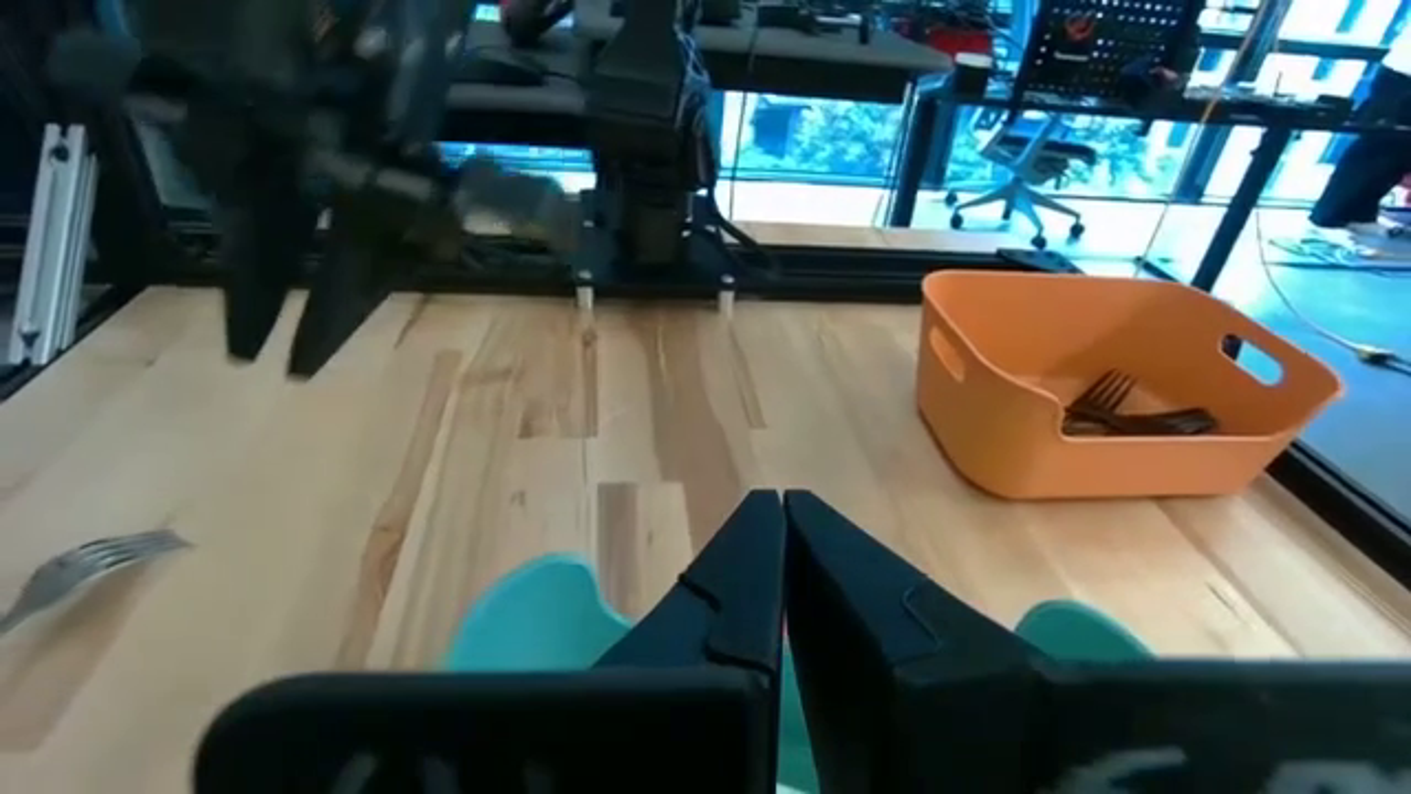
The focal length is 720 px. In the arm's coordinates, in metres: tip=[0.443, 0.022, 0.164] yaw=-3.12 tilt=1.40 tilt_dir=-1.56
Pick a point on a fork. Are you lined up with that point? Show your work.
Fork: pixel (91, 561)
Spot straight below the gripper: below the picture
Gap right in the picture ≈ -0.249 m
Gap up in the picture ≈ 0.126 m
Picture right, in the arm's axes = (cos(yaw), sin(yaw)) = (cos(-3.12), sin(-3.12)) = (-1.000, -0.022)
Picture up, in the arm's axes = (-sin(yaw), cos(yaw)) = (0.022, -1.000)
Move = gap right × picture right + gap up × picture up = -0.249 × (-1.000, -0.022) + 0.126 × (0.022, -1.000) = (0.252, -0.121) m
Goal = tip + move = (0.443, 0.022) + (0.252, -0.121) = (0.695, -0.099) m
Length of the move = √(0.252² + (-0.121)²) = 0.280 m
Lined up (within 0.02 m)? 0.280 ≥ 0.02, so no
